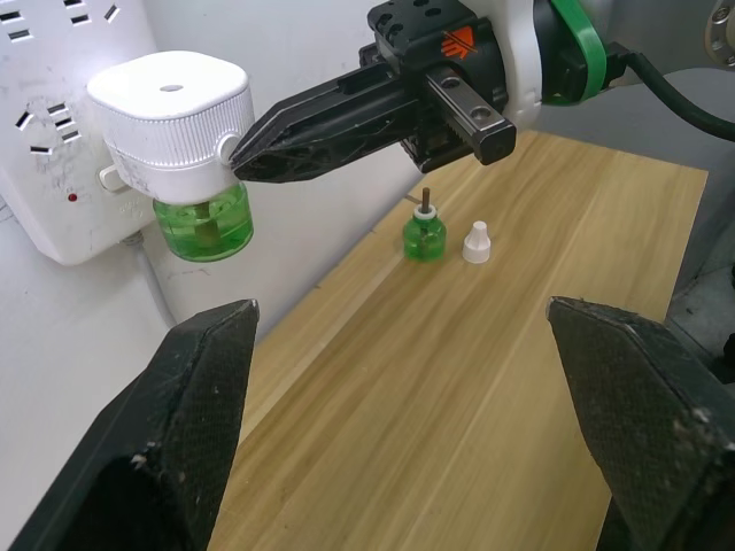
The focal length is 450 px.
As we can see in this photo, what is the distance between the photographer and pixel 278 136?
0.164 meters

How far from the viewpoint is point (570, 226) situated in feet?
1.576

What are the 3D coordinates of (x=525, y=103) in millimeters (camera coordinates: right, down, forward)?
(61, -66, 179)

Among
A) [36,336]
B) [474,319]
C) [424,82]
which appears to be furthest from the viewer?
[474,319]

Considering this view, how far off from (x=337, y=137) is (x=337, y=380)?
0.257 metres

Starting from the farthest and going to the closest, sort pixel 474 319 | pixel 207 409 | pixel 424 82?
pixel 474 319
pixel 424 82
pixel 207 409

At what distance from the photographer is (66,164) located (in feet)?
0.636

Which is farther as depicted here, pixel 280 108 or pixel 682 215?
pixel 682 215

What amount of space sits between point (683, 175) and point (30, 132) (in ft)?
2.048

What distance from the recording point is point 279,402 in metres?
0.371

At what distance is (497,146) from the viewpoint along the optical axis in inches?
5.90

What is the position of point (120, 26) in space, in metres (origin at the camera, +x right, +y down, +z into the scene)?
(-0.105, -0.104, 0.192)

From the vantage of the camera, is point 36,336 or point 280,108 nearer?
point 280,108

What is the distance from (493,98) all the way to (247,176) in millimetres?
100

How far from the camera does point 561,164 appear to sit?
1.842ft

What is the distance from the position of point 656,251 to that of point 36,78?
491mm

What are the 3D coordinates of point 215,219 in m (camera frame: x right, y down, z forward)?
(-0.066, -0.023, 0.198)

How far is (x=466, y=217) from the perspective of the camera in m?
0.503

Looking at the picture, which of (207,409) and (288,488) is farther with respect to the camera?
(288,488)

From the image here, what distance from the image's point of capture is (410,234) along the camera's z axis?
1.482 feet

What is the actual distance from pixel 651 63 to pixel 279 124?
5.91 inches

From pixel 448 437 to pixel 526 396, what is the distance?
7.1 cm

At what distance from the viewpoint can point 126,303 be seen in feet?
0.907
